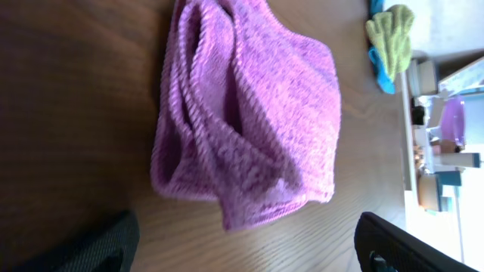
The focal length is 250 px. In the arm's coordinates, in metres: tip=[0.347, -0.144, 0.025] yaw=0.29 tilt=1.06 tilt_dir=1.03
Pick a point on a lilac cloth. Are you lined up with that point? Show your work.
Lilac cloth: at (247, 129)
Where the gripper would land if lowered vertically: (181, 214)
Gap right in the picture ≈ -0.010 m (measured in the arm's xy plane; from this camera angle, the point appears right of the landing spot)
Gap up in the picture ≈ 0.034 m
Picture right, in the arm's axes = (cos(yaw), sin(yaw)) = (cos(0.29), sin(0.29)) = (0.958, 0.286)
Picture up, in the arm's axes = (-sin(yaw), cos(yaw)) = (-0.286, 0.958)
Move = gap right · picture right + gap up · picture up = -0.010 · (0.958, 0.286) + 0.034 · (-0.286, 0.958) = (-0.019, 0.030) m
Target = tip + move = (0.347, -0.144) + (-0.019, 0.030) = (0.328, -0.114) m
Distance to move = √((-0.019)² + 0.030²) = 0.036 m
Lined up (within 0.02 m)? 0.036 ≥ 0.02, so no
